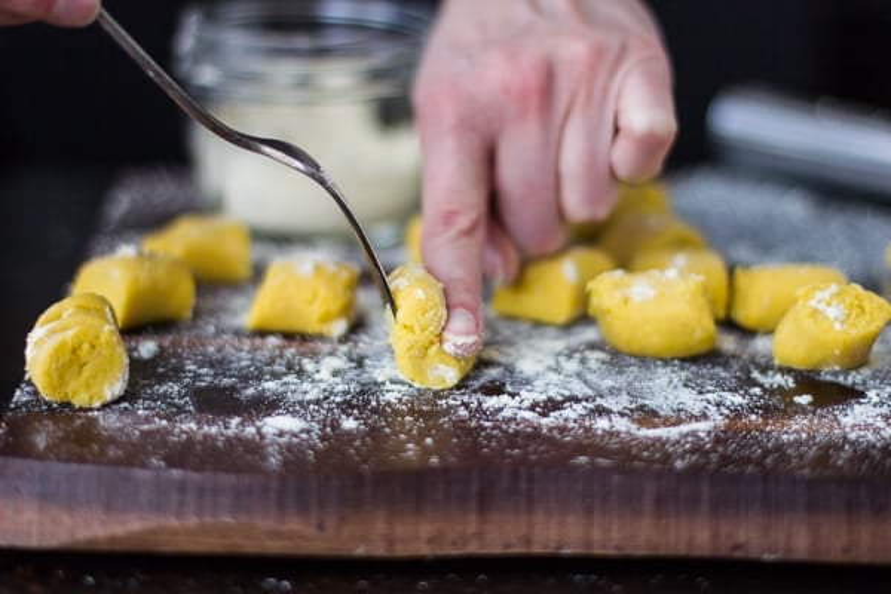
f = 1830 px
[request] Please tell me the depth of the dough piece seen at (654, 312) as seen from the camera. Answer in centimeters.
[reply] 50.1 cm.
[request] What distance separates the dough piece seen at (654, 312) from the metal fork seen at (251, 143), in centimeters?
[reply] 11.8 cm.
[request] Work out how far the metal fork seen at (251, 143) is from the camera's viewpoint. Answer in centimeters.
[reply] 49.2 cm.
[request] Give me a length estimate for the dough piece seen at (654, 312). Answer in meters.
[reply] 0.036 m.
